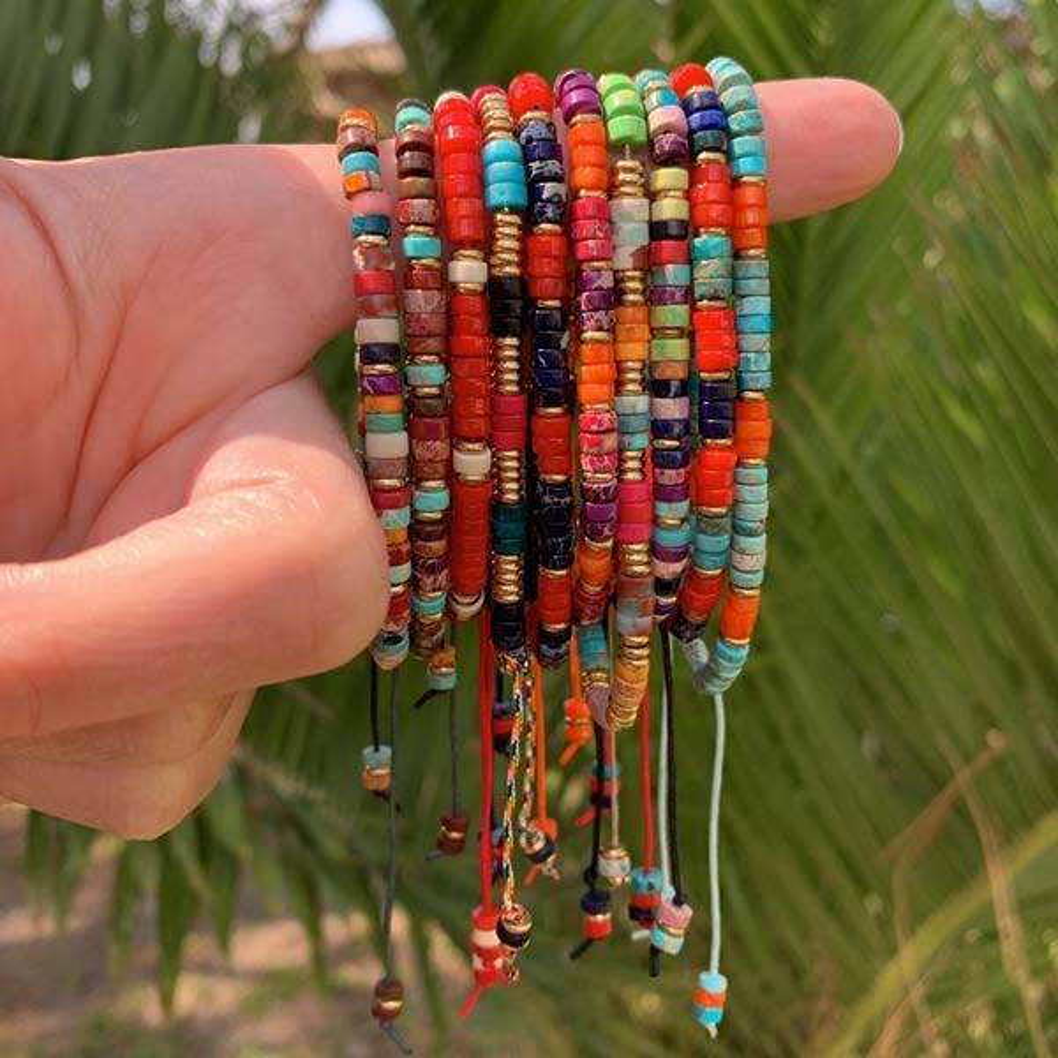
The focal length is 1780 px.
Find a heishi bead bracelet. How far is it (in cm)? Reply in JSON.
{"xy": [563, 461], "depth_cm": 20.6}
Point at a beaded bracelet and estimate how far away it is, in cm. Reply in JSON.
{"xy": [632, 397], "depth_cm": 20.6}
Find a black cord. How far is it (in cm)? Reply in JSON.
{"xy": [672, 769], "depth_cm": 22.9}
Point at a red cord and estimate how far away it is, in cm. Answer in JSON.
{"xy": [485, 752], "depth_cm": 22.4}
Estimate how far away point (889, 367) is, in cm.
24.3
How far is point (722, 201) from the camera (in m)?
0.20
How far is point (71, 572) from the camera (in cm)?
17.6
